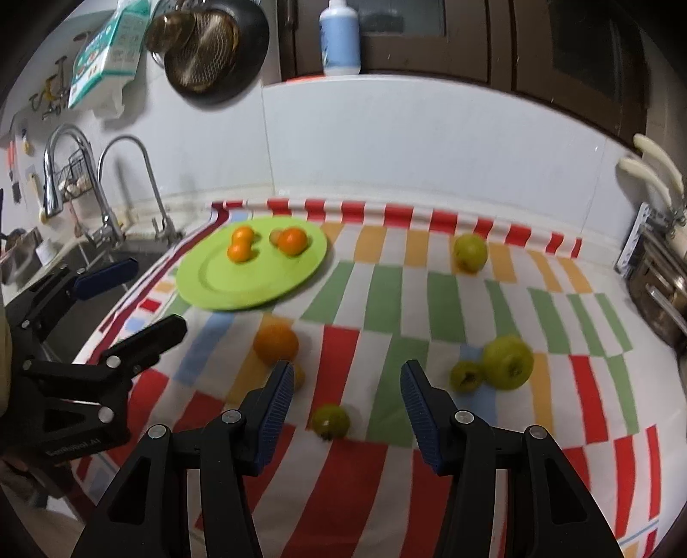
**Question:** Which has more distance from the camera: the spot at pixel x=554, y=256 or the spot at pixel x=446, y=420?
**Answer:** The spot at pixel x=554, y=256

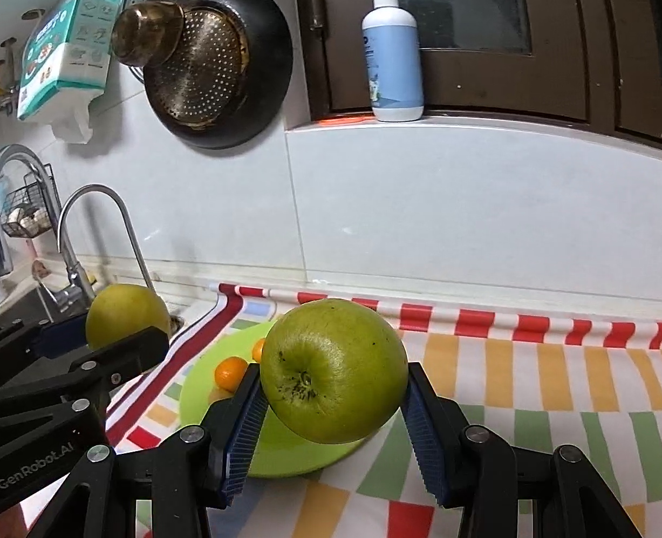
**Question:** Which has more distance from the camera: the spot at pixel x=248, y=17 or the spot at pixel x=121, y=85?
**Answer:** The spot at pixel x=121, y=85

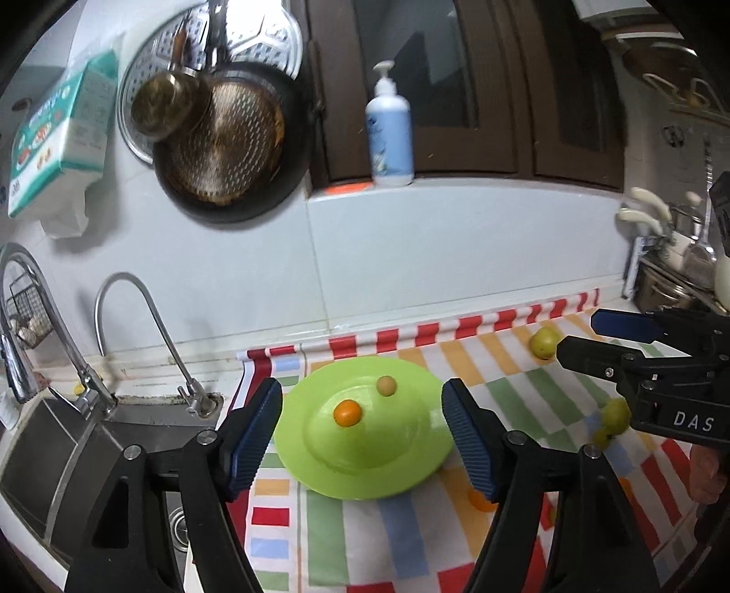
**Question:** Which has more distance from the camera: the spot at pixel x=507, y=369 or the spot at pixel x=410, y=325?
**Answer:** The spot at pixel x=410, y=325

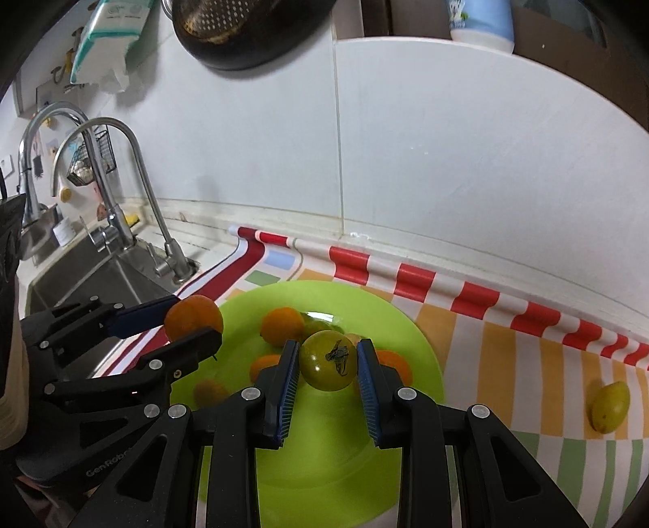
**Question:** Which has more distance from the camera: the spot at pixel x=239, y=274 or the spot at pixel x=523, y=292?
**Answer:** The spot at pixel x=239, y=274

